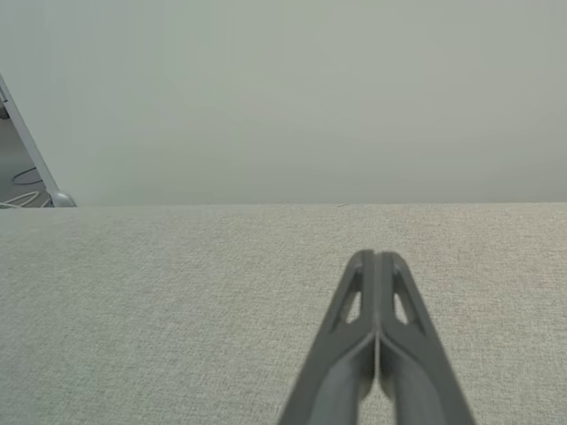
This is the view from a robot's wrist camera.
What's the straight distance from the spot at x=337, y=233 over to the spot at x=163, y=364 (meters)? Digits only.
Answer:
0.182
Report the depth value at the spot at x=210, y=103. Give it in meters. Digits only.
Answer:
0.715
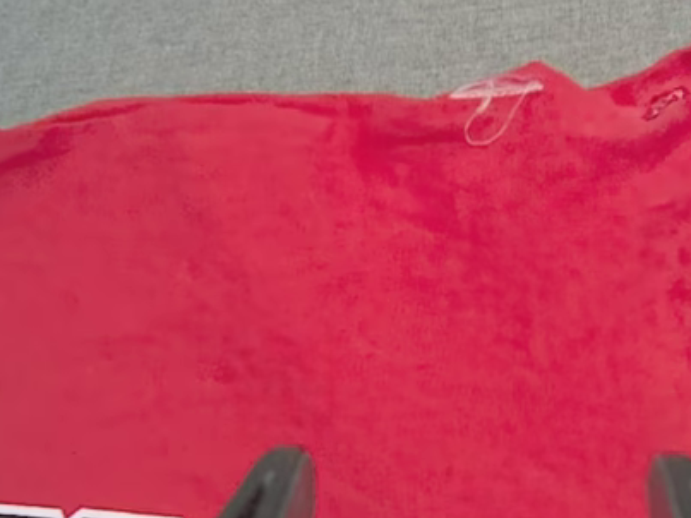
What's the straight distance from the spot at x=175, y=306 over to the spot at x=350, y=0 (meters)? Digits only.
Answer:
0.123
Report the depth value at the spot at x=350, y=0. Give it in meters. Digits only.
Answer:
0.300
